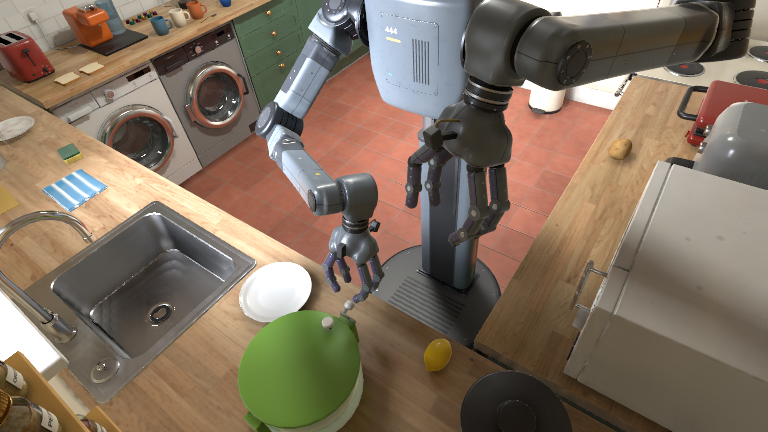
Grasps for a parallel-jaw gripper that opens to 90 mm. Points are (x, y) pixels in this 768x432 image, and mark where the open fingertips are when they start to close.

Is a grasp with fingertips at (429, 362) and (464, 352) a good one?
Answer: No

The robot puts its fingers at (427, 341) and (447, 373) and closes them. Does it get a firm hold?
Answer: Yes

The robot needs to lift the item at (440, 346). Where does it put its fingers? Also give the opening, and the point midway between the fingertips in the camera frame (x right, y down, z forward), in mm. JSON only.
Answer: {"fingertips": [[420, 355], [455, 357]], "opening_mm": 82, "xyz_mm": [127, 331, 1018]}

